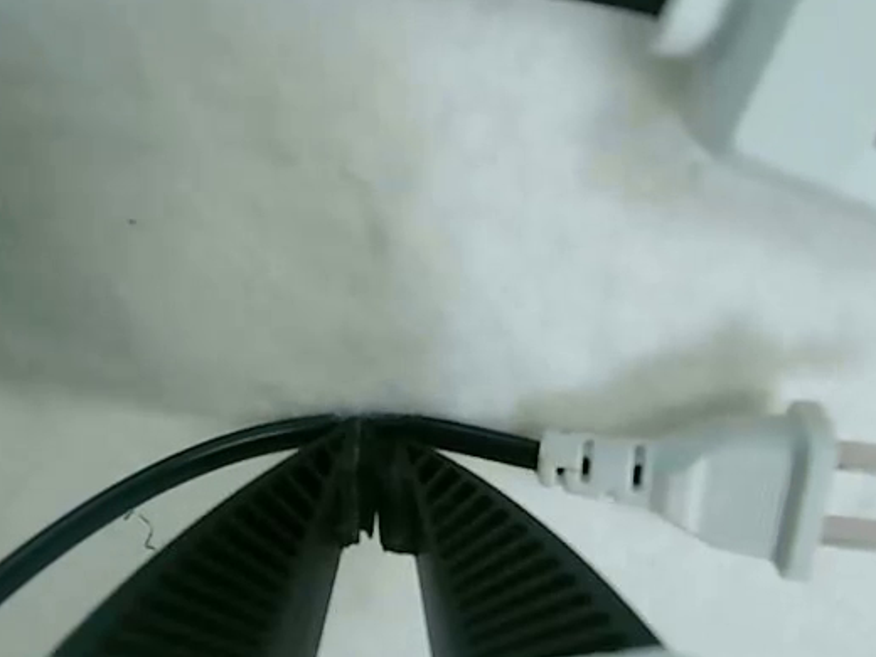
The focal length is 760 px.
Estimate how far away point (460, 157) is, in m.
0.122
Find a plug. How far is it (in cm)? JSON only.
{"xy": [745, 484], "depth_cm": 12.8}
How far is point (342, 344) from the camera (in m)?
0.139
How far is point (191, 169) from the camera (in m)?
0.123
